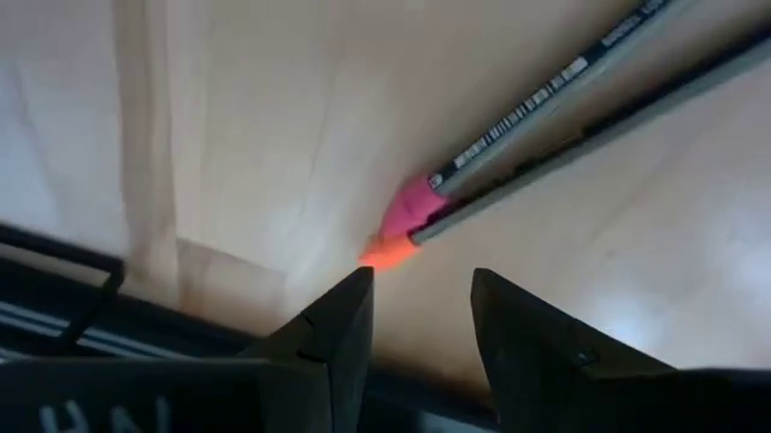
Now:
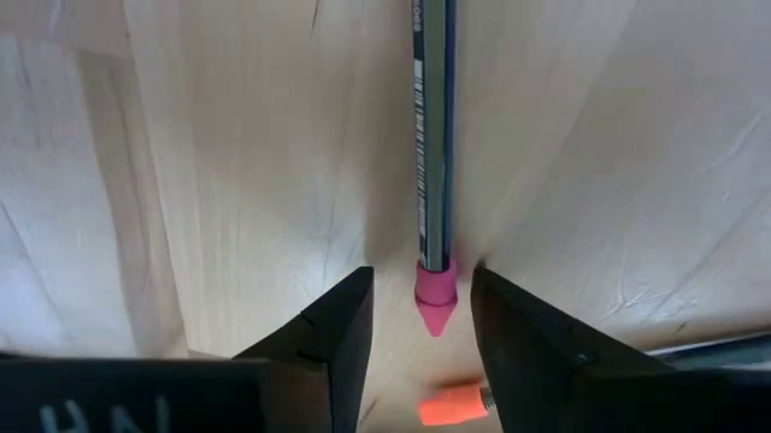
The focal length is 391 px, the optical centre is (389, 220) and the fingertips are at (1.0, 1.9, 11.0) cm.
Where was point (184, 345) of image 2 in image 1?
[173, 233]
